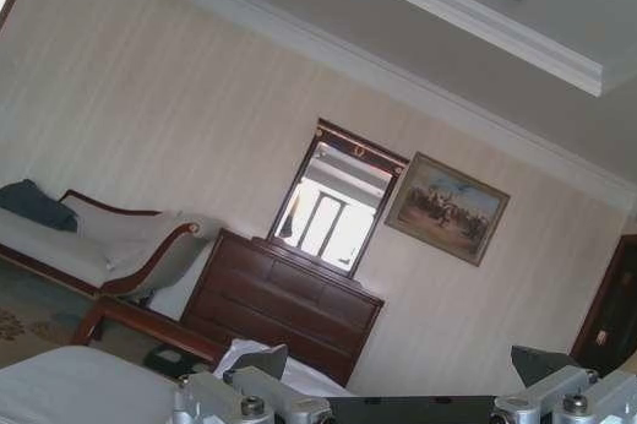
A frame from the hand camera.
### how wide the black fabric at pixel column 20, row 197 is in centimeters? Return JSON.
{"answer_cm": 19}

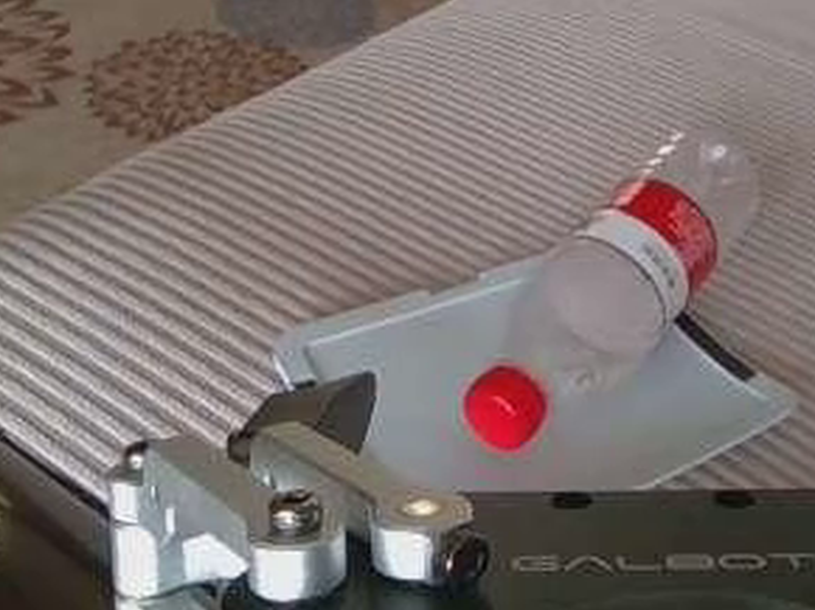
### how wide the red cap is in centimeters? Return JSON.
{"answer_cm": 3}

